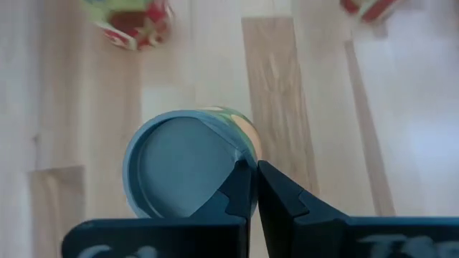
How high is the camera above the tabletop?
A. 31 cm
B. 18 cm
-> B
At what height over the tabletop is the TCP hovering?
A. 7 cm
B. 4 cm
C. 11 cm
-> A
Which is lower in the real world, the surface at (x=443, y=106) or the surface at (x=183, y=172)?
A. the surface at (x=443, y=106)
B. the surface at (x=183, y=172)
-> A
